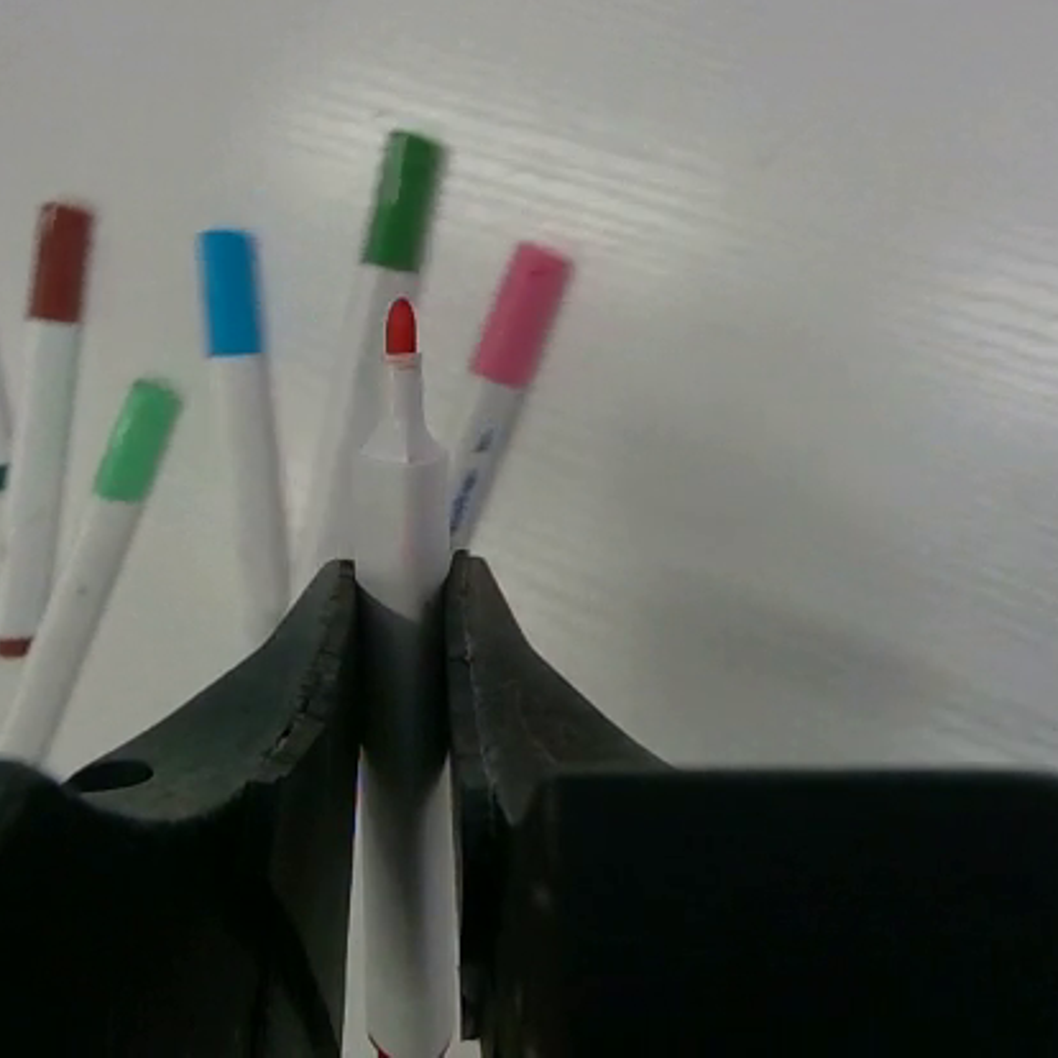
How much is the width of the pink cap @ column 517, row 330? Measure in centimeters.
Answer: 1.4
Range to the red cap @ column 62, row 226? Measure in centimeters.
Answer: 26.0
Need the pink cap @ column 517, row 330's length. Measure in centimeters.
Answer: 3.1
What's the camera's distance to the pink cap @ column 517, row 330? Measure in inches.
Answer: 8.7
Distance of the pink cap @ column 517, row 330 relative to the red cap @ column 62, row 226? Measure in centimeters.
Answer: 12.5
